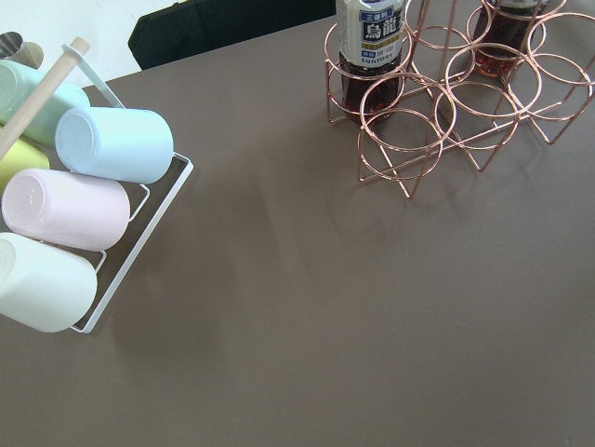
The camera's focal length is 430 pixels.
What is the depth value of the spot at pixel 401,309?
45.5 cm

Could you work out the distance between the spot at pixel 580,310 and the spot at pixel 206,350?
38.8 cm

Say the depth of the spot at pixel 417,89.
54.0 cm

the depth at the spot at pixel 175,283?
48.5 cm

